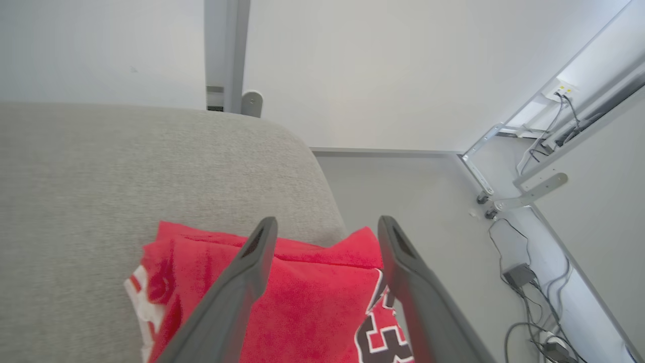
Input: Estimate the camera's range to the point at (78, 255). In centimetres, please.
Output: 17.7 cm
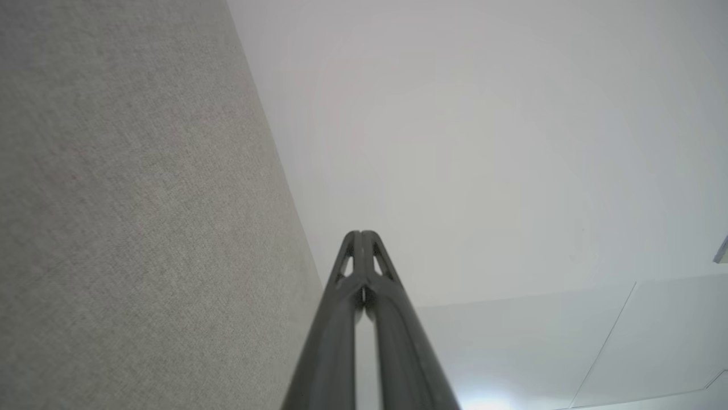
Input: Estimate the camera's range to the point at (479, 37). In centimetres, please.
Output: 44.9 cm
